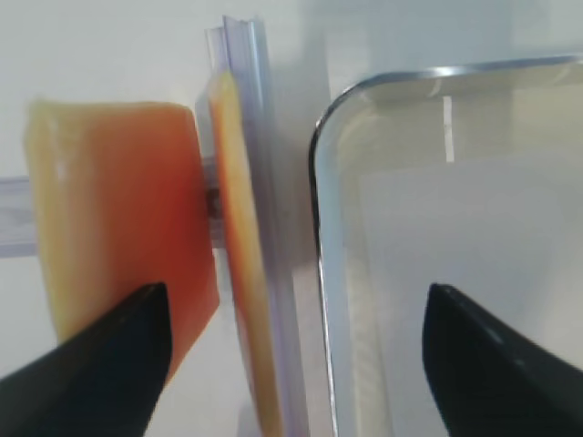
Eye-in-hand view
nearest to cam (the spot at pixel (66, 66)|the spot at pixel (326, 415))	the spot at pixel (66, 66)
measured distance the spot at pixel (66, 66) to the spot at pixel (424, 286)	17.6 cm
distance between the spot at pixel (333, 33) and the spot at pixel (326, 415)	17.2 cm
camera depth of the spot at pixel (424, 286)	19.6 cm
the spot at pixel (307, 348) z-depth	20.6 cm
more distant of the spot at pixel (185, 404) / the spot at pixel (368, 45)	the spot at pixel (185, 404)
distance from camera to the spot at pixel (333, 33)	17.3 cm
